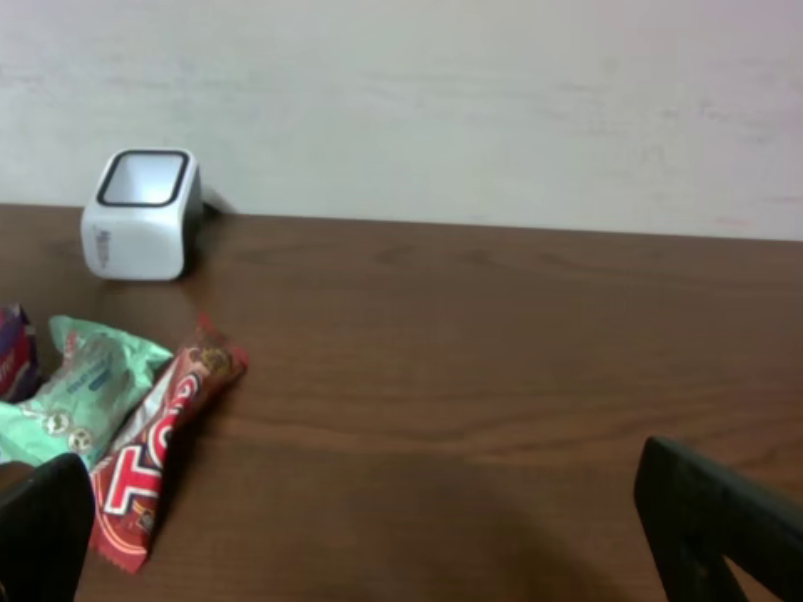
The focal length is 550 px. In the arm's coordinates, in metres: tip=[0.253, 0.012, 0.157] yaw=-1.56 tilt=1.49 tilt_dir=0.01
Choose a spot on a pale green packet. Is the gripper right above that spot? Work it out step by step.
Pale green packet: at (67, 418)
Going straight down, the gripper lands: below the image
Offset right in the image ≈ -0.146 m
Offset up in the image ≈ 0.150 m
Image right, in the arm's axes = (cos(yaw), sin(yaw)) = (cos(-1.56), sin(-1.56)) = (0.011, -1.000)
Image up, in the arm's axes = (-sin(yaw), cos(yaw)) = (1.000, 0.011)
Move = offset right × image right + offset up × image up = -0.146 × (0.011, -1.000) + 0.150 × (1.000, 0.011) = (0.148, 0.148) m
New position = tip + move = (0.253, 0.012) + (0.148, 0.148) = (0.401, 0.160) m
Length of the move = √(0.148² + 0.148²) = 0.209 m
Lined up (within 0.02 m)? 0.209 ≥ 0.02, so no
